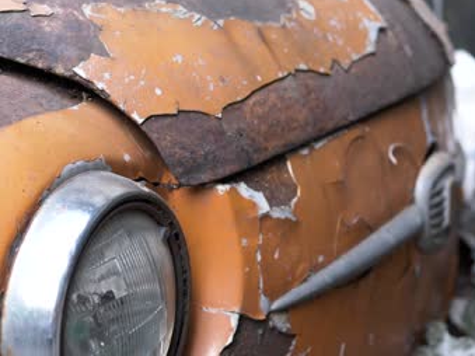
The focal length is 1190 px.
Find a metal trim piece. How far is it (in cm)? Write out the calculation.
Pixel: (387, 234)
Opposite edges: (272, 311), (453, 178)
Size in pixels = sqrt((453 - 272)**2 + (311 - 178)**2) = 225 px
Actual size ~ 28.0 cm
Depth = focal length * actual size / size in pixels = 1190 * 28.0 / 225 = 148.1 cm
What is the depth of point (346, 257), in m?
1.40
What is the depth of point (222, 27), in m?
1.36
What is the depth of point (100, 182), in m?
1.13
